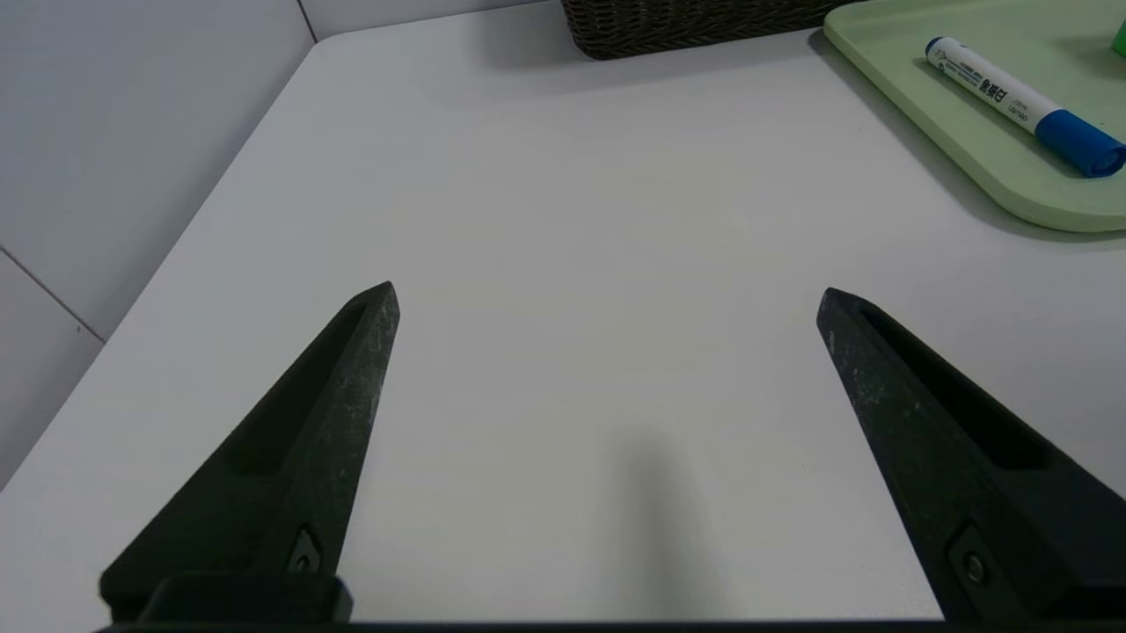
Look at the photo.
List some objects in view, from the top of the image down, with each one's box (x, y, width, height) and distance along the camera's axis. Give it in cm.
- light green tray: [825, 0, 301, 232], 34.4 cm
- blue and white marker: [925, 37, 201, 141], 25.3 cm

